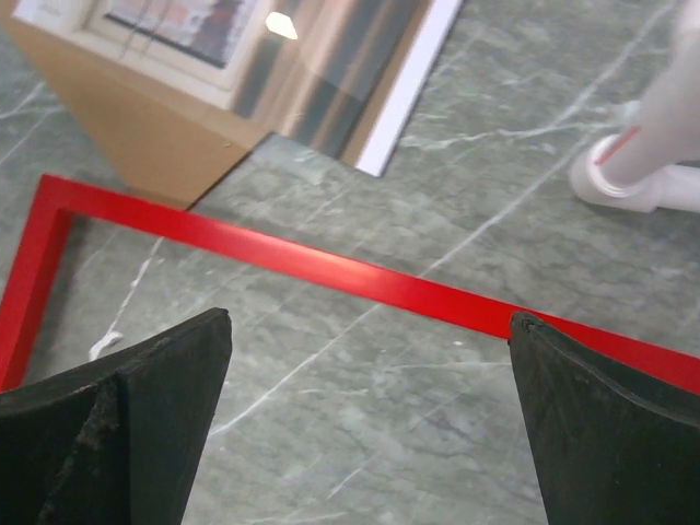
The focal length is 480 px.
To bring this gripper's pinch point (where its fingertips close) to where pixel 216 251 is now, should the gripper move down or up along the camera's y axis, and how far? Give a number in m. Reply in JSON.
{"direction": "up", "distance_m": 0.025}

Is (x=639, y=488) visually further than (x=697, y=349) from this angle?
No

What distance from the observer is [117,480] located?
0.298 ft

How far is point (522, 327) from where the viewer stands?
0.131 metres

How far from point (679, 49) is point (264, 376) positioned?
0.925 ft

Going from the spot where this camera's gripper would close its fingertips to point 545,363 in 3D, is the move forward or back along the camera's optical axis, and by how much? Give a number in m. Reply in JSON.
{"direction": "back", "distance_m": 0.037}

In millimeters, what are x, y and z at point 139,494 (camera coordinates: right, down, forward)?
(-42, 47, 98)

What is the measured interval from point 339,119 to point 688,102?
21.5 cm

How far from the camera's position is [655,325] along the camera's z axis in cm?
27.6

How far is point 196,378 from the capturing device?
0.126 meters

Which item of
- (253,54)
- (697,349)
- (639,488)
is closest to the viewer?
(639,488)

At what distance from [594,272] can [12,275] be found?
37.9 centimetres

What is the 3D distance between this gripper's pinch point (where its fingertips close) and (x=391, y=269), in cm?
16.1

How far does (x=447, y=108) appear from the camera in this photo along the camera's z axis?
1.000ft

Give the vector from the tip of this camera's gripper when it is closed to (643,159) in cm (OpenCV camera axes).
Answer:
(11.9, -6.2, 4.2)

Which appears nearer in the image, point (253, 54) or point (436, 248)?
point (436, 248)

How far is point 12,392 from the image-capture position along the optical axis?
85 millimetres

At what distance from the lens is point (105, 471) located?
87 mm

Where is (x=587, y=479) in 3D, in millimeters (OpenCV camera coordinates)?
(46, 42, 88)

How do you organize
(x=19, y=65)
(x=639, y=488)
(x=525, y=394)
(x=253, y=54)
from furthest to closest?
(x=19, y=65) → (x=253, y=54) → (x=525, y=394) → (x=639, y=488)

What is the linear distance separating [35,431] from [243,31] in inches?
12.51

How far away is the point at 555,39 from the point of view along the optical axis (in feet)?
0.961

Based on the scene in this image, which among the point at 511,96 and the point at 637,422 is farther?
the point at 511,96

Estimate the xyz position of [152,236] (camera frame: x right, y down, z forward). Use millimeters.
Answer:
(-137, -18, 342)

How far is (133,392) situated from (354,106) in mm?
256

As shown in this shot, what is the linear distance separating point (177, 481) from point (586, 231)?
26.4 cm

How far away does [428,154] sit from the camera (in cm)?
30.6
